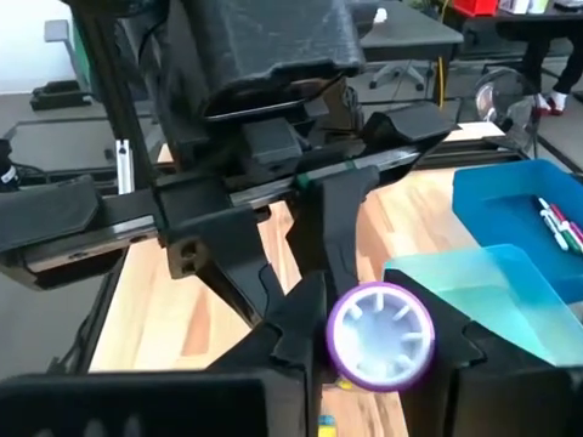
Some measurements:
Q: pixel (148, 273) further than 400 mm from cam
Options: Yes | No
A: Yes
Q: How far does pixel (38, 57) lie from the point of view of this shot?
Options: 2950 mm | 5644 mm
A: 2950 mm
Q: Who's farther from the camera here, pixel (420, 369) or pixel (196, 95)?
Options: pixel (196, 95) | pixel (420, 369)
A: pixel (196, 95)
Q: Along the viewing direction, how far away is pixel (520, 352)?
Options: 106 mm | 60 mm
A: 60 mm
Q: Quick one: depth of pixel (221, 213)?
Options: 22 mm | 142 mm | 42 mm | 77 mm
A: 142 mm
Q: What's the distance to pixel (320, 359) from the camera position?
Options: 136 mm | 80 mm
A: 80 mm
Q: Can you measure pixel (221, 213) to pixel (320, 359)?
Options: 76 mm | 163 mm | 349 mm
A: 76 mm
